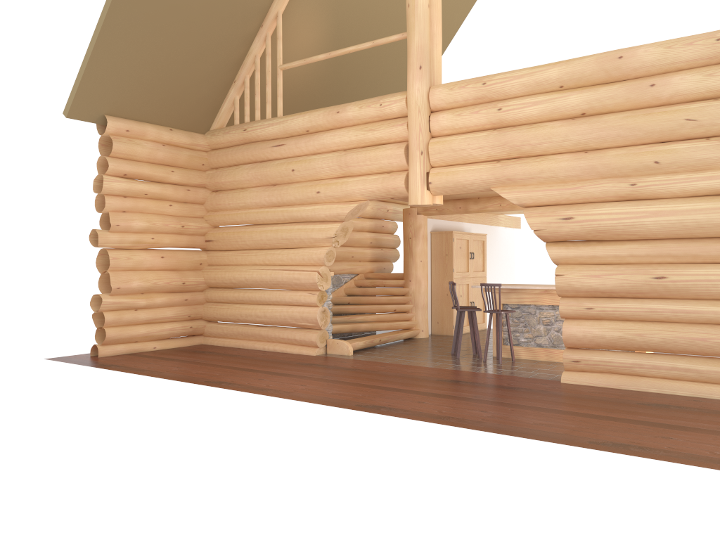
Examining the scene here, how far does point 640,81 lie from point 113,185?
877 cm

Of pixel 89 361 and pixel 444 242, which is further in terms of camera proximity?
pixel 444 242

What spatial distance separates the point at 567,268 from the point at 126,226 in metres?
7.82

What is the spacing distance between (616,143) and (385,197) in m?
3.76

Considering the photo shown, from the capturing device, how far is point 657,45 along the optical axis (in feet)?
26.2

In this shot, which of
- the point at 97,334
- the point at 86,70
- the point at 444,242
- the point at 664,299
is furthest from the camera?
the point at 444,242

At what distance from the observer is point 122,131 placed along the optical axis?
452 inches

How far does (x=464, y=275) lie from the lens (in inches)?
580

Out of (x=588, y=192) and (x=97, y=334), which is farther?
(x=97, y=334)

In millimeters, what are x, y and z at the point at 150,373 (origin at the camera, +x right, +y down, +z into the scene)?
(-3218, 1579, 9561)

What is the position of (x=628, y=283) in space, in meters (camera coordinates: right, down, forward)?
(3.49, 0.18, 8.12)

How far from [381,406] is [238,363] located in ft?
12.9

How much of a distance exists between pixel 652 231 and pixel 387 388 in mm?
3973

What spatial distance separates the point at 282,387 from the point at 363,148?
14.9ft

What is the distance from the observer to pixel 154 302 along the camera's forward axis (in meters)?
12.1

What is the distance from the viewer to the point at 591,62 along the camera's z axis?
8430mm

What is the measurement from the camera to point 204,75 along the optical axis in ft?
39.8

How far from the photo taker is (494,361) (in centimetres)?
1047

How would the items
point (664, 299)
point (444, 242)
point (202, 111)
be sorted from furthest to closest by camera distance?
1. point (444, 242)
2. point (202, 111)
3. point (664, 299)

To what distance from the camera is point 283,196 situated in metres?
11.7

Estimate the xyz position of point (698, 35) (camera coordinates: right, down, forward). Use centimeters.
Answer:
(421, -291, 775)

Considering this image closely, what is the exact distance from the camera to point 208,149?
13131 mm

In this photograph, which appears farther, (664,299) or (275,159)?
(275,159)
